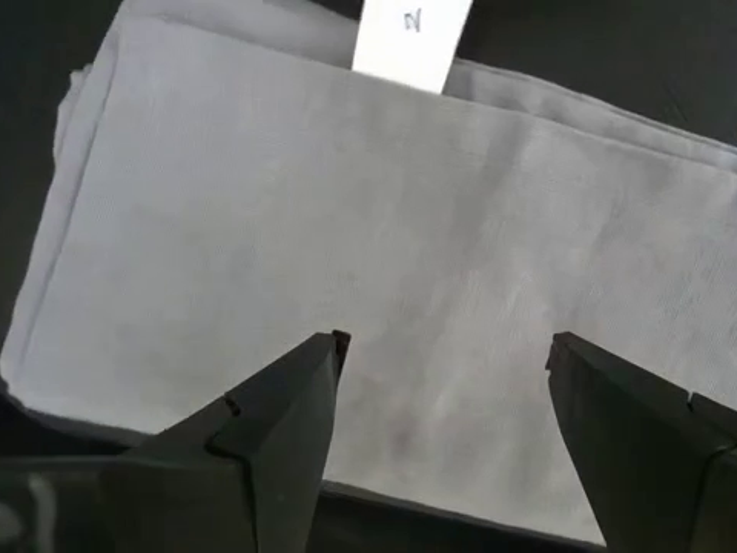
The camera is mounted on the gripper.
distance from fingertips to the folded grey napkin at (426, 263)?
4.4 centimeters.
